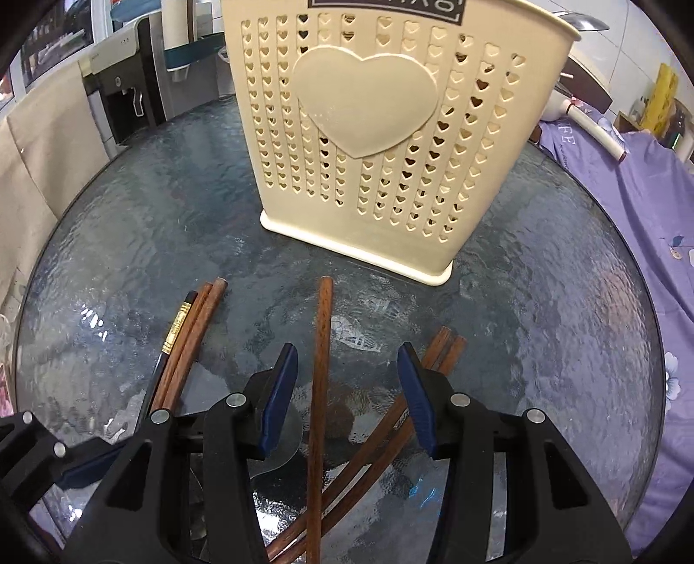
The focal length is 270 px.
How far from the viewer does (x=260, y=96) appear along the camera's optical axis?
0.313ft

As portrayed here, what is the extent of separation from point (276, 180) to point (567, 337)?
0.741 ft

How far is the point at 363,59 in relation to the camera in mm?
70

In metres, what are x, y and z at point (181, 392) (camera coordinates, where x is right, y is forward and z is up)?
(-0.087, 0.112, -0.060)

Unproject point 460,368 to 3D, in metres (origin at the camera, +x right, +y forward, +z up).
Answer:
(0.063, 0.132, -0.048)

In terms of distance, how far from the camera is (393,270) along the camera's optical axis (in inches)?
6.29

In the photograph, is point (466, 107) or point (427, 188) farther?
point (427, 188)

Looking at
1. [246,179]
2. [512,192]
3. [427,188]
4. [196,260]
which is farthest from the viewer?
[512,192]

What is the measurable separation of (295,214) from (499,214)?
0.180 m

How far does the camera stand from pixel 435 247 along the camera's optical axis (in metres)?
0.137

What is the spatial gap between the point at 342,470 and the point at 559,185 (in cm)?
41.6

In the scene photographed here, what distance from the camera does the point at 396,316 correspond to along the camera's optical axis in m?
0.147

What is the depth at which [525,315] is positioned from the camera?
0.153 metres

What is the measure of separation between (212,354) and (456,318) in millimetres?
140

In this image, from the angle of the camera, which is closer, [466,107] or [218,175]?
[466,107]

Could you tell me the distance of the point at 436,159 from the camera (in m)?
0.096

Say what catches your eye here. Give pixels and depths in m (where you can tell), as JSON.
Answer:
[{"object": "cream perforated utensil holder", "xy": [391, 130], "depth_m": 0.092}, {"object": "round glass counter", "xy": [564, 347]}, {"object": "gold band", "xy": [174, 334]}]

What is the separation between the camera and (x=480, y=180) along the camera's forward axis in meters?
0.095
